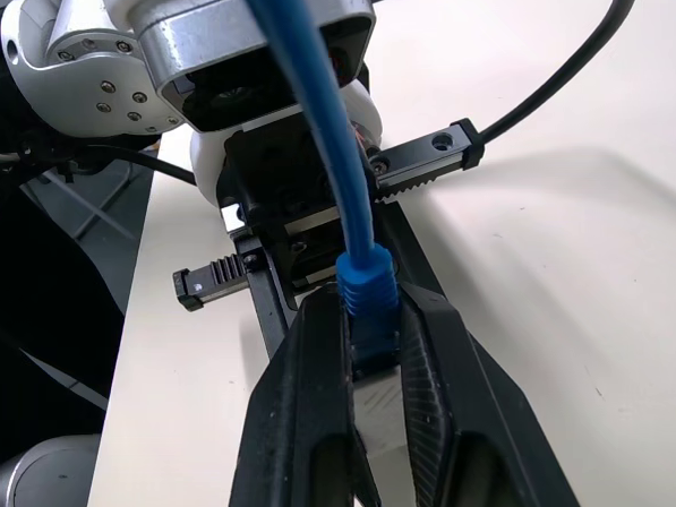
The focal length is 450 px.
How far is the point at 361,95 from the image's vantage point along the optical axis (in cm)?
14.8

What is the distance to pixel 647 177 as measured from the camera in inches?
7.53

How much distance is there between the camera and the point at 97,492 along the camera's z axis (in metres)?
0.180

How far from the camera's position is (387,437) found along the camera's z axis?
0.355 feet

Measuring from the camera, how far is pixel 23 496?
27.2 cm

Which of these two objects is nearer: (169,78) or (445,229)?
(169,78)

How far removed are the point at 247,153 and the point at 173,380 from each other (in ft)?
0.405

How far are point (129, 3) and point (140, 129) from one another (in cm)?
12.6

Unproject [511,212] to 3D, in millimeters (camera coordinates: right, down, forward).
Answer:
(76, -18, 199)

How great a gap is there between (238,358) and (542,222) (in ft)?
0.470

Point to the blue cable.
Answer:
(331, 122)

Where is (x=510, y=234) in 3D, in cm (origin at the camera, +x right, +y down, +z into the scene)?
(7.3, -0.8, 19.2)

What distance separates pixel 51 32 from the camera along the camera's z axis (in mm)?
172

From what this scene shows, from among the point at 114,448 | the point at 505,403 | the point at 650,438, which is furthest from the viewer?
the point at 114,448

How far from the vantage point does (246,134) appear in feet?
0.395

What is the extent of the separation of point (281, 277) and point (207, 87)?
59 millimetres

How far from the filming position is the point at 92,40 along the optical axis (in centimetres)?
15.7

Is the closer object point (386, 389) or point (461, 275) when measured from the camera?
point (386, 389)
